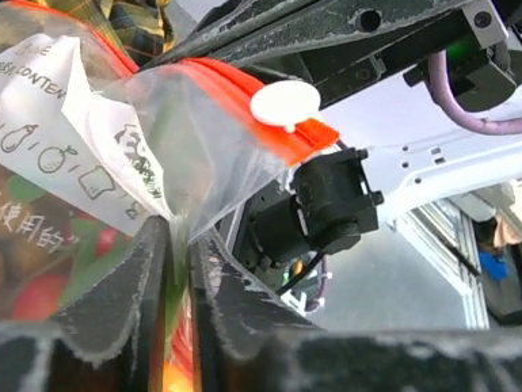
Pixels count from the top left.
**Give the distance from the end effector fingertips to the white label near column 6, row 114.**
approximately 6.4 centimetres

